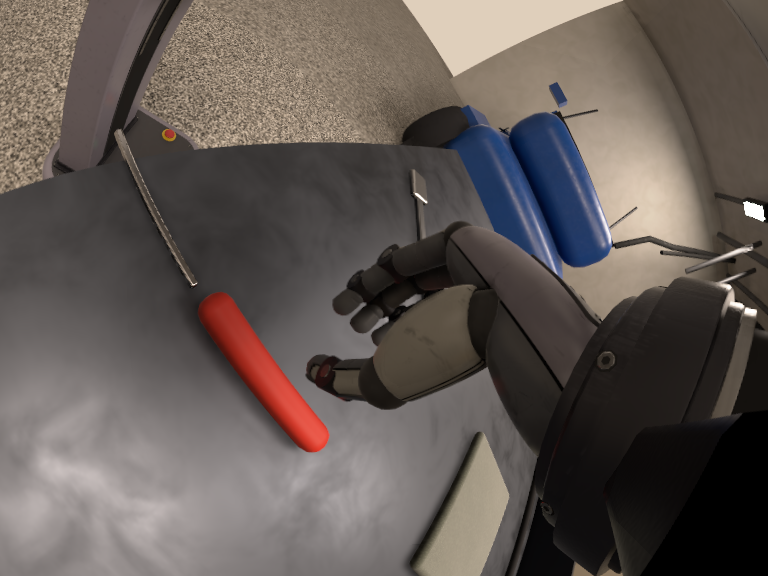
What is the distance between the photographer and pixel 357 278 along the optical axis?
0.158 meters

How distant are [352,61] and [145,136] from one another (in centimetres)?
232.9

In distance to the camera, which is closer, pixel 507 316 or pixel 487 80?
pixel 507 316

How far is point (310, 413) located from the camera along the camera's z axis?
0.674 ft

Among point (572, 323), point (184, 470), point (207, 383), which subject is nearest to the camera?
point (572, 323)

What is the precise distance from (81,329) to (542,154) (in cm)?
284.0

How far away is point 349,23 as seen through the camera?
265.6 centimetres

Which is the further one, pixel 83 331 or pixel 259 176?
pixel 259 176

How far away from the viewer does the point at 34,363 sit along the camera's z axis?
0.096 metres

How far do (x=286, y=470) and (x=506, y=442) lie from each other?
0.434 m

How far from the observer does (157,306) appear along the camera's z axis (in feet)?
0.543

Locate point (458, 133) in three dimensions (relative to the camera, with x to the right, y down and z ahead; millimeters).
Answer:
(557, -1155, 2218)

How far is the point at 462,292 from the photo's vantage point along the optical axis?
8.3cm

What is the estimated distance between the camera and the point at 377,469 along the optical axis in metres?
0.264

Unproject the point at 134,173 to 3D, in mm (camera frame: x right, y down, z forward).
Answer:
(-164, -75, 162)

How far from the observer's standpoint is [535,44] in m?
4.303

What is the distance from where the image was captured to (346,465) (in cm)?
24.0

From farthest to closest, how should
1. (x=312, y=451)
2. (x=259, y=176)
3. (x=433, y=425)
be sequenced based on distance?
(x=433, y=425) > (x=259, y=176) > (x=312, y=451)

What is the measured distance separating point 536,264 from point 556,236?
2.896 metres

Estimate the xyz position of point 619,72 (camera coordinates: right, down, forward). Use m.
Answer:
(4.087, -3.740, 3.754)

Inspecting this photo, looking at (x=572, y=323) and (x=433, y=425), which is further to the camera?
(x=433, y=425)

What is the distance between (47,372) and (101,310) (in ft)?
0.162

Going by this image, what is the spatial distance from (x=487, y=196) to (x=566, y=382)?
2403 mm
